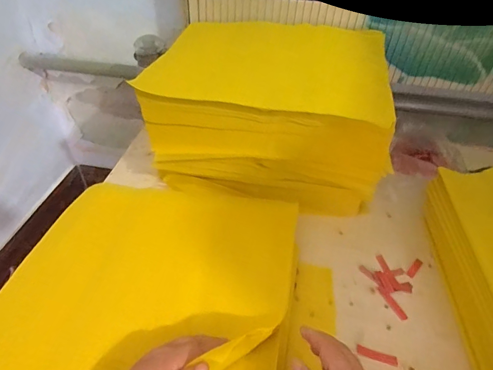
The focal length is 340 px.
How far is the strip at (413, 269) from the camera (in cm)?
50.8
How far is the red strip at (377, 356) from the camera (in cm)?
40.7
